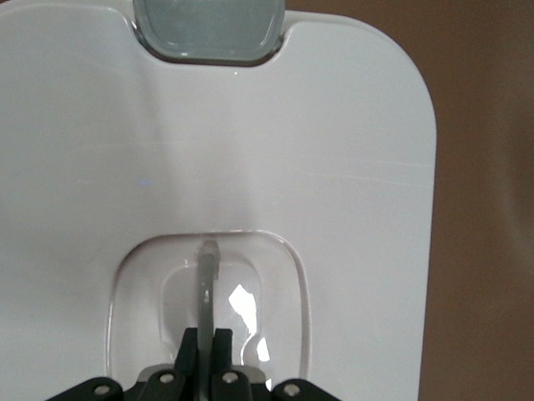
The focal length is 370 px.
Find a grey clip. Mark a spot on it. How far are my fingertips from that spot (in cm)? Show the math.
Where the fingertips would meet: at (207, 363), depth: about 16.4 cm
Grey clip: at (190, 27), depth: about 14.7 cm
Ahead = object depth - fingertip depth = 14.7 - 16.4 = -1.7 cm
Right of the fingertips: about -0.6 cm
Down from the fingertips: about -14.0 cm
Distance = sqrt(ahead^2 + right^2 + down^2) = sqrt((-1.7)^2 + (-0.6)^2 + (-14.0)^2) = 14.1 cm
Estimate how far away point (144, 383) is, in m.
0.12
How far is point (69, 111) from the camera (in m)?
0.15
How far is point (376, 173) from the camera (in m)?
0.17
